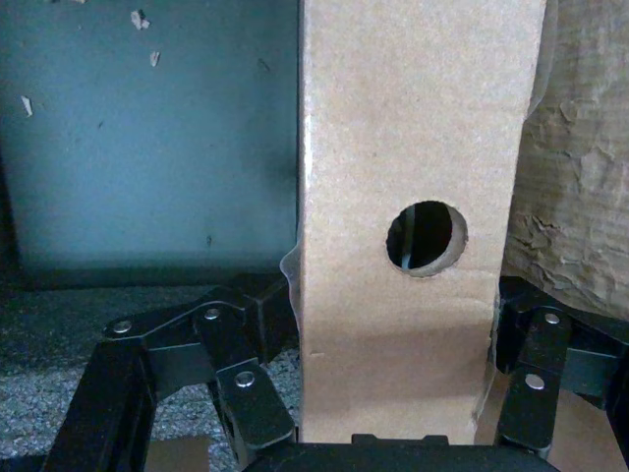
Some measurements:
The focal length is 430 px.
> Please report the distance between the lens and pixel (199, 242). I need it in centimeters. Digits only.
24.8
> Depth of pixel (235, 77) from the viewer in centimeters? Digits only.
22.5
> how far apart pixel (95, 210) and pixel (199, 242)
I need it in centimeters. Digits only.
5.4
